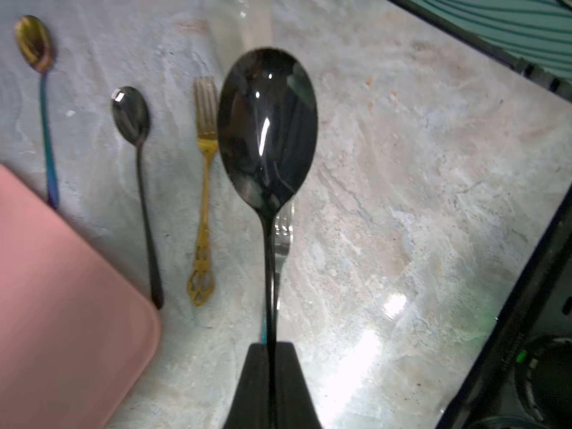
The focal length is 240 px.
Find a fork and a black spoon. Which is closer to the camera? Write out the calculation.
Fork: pixel (200, 283), depth ~ 22.7 cm
Black spoon: pixel (128, 104), depth ~ 25.6 cm
Depths: 22.7 < 25.6
Closer: fork
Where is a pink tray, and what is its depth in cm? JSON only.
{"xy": [47, 331], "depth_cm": 22.4}
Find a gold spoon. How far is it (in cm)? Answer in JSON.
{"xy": [33, 39], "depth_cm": 27.1}
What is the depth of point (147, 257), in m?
0.235
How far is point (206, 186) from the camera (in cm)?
24.6
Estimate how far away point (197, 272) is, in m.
0.230
